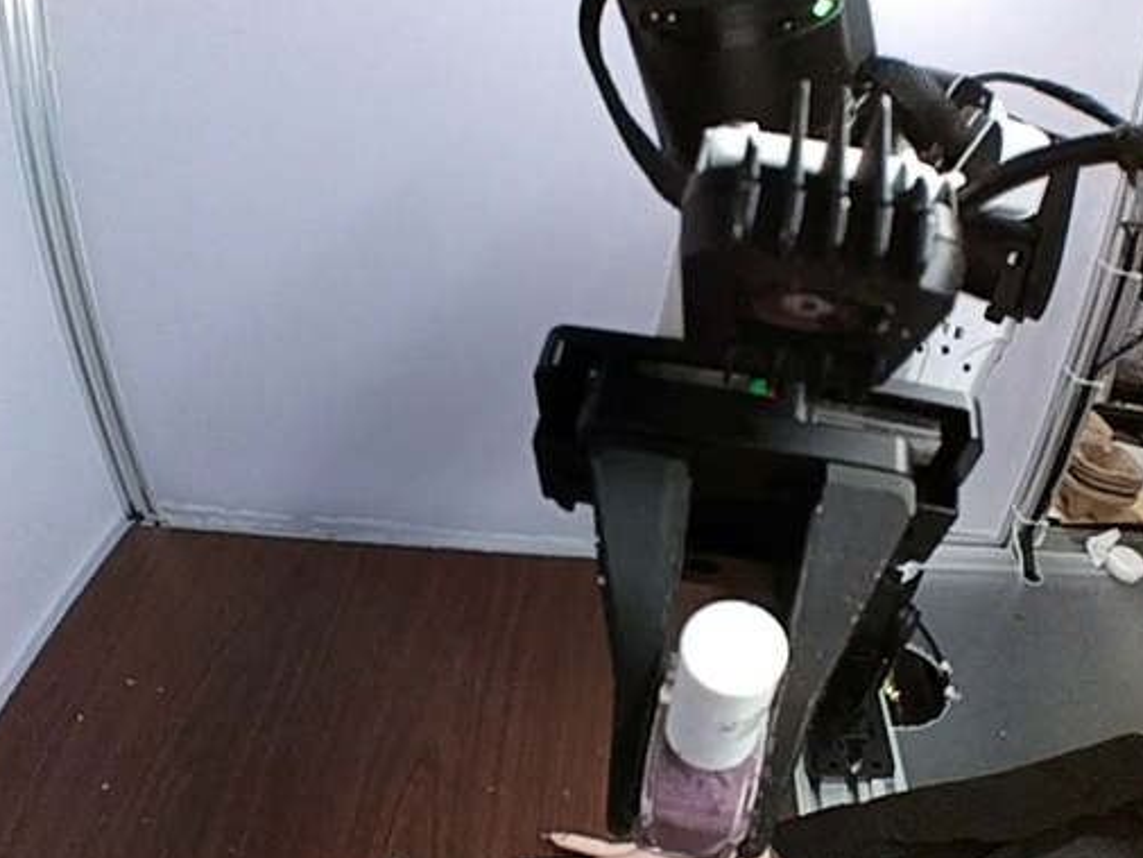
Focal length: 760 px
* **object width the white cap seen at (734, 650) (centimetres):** 1.4
